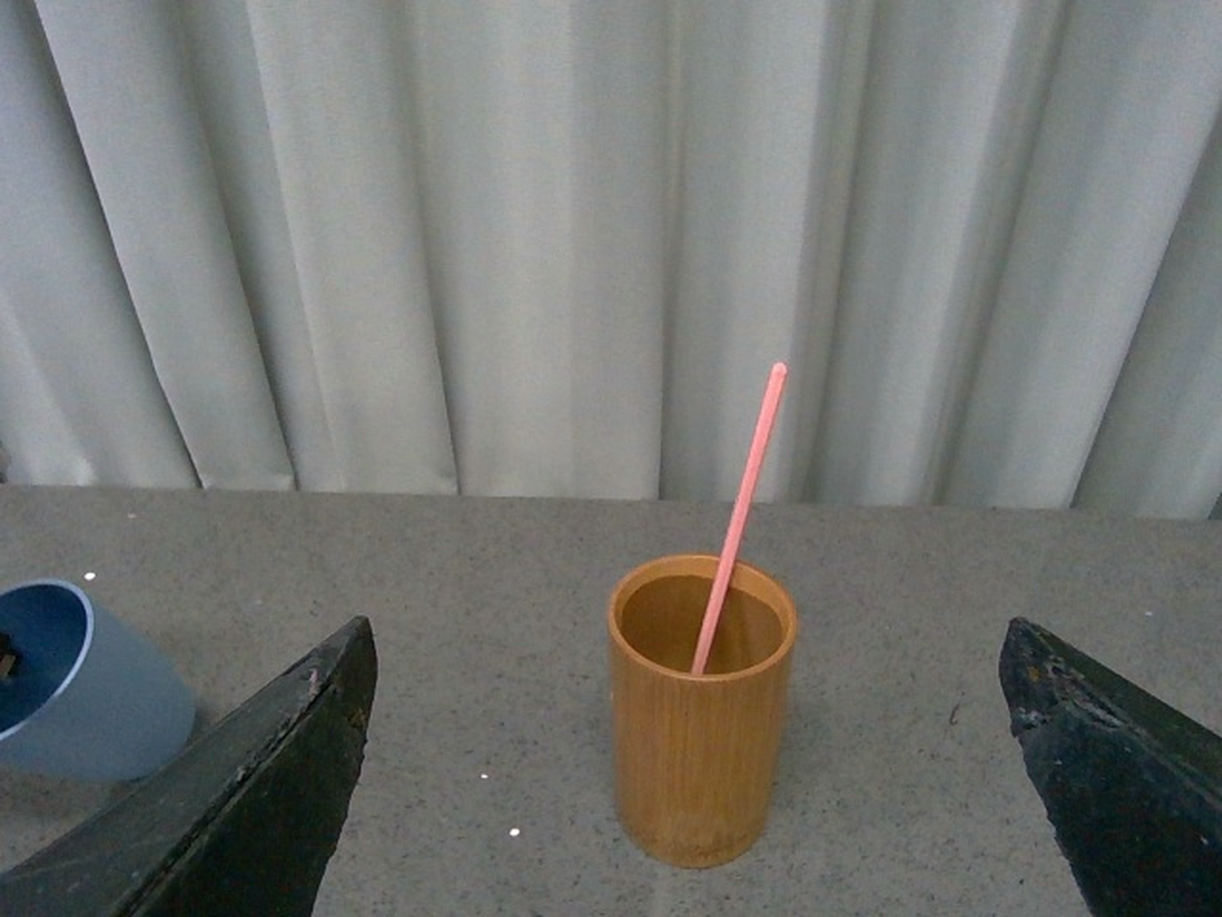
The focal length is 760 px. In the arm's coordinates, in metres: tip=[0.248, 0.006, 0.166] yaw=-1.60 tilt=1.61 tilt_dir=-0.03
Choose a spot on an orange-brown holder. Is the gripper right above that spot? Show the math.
Orange-brown holder: at (699, 736)
Spot straight below the gripper: below the image
Offset right in the image ~ 0.023 m
Offset up in the image ~ 0.151 m
Image right, in the arm's axes = (cos(yaw), sin(yaw)) = (cos(-1.60), sin(-1.60)) = (-0.029, -1.000)
Image up, in the arm's axes = (-sin(yaw), cos(yaw)) = (1.000, -0.029)
Move = offset right * image right + offset up * image up = 0.023 * (-0.029, -1.000) + 0.151 * (1.000, -0.029) = (0.150, -0.027) m
Target = tip + move = (0.248, 0.006) + (0.150, -0.027) = (0.398, -0.021) m
Length of the move = sqrt(0.150**2 + (-0.027)**2) = 0.152 m
Lined up (within 0.02 m)? 0.152 >= 0.02, so no
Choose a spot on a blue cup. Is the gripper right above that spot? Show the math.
Blue cup: at (84, 684)
Spot straight below the gripper: below the image
Offset right in the image ~ -0.250 m
Offset up in the image ~ 0.172 m
Image right, in the arm's axes = (cos(yaw), sin(yaw)) = (cos(-1.60), sin(-1.60)) = (-0.029, -1.000)
Image up, in the arm's axes = (-sin(yaw), cos(yaw)) = (1.000, -0.029)
Move = offset right * image right + offset up * image up = -0.250 * (-0.029, -1.000) + 0.172 * (1.000, -0.029) = (0.179, 0.245) m
Target = tip + move = (0.248, 0.006) + (0.179, 0.245) = (0.427, 0.251) m
Length of the move = sqrt(0.179**2 + 0.245**2) = 0.303 m
Lined up (within 0.02 m)? 0.303 >= 0.02, so no
